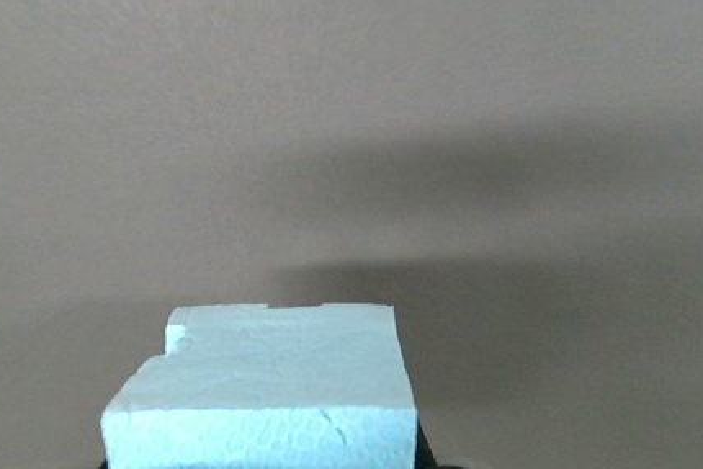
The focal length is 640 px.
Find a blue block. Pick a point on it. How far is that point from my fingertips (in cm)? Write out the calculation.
Where the fingertips would meet: at (280, 454), depth ≈ 16.4 cm
Blue block: at (262, 440), depth ≈ 11.9 cm
Ahead = object depth - fingertip depth = 11.9 - 16.4 = -4.5 cm
Right of the fingertips ≈ -0.1 cm
Down from the fingertips ≈ -2.0 cm
Straight-line distance = √(ahead² + right² + down²) = √((-4.5)² + (-0.1)² + (-2.0)²) = 4.9 cm
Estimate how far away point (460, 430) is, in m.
0.274
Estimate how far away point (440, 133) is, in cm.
24.5
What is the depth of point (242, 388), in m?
0.128
